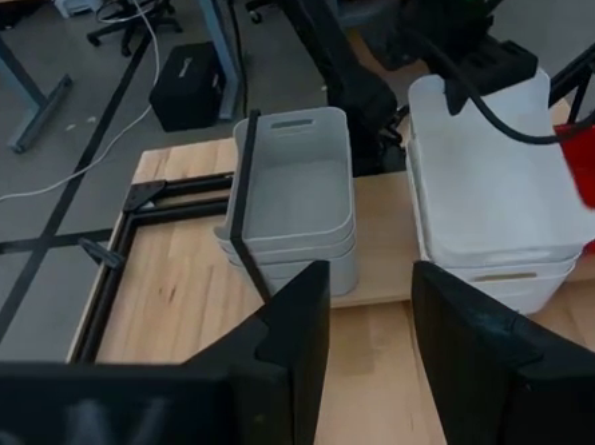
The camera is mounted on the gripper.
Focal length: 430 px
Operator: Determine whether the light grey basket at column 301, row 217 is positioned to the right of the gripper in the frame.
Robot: No.
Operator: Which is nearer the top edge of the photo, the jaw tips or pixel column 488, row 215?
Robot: Pixel column 488, row 215.
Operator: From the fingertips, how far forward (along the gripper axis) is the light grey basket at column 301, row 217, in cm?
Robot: 39.1 cm.
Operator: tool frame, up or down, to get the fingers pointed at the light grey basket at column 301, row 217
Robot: Down.
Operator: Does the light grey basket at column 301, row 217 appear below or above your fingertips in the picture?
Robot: Above.
